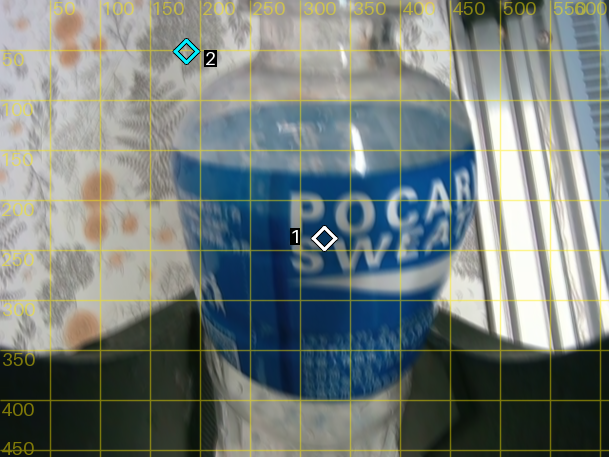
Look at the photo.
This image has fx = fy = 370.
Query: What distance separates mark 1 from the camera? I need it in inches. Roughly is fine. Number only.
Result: 2
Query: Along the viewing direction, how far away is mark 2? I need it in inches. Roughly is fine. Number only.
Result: 16
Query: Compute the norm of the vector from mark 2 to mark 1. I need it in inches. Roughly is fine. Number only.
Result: 17
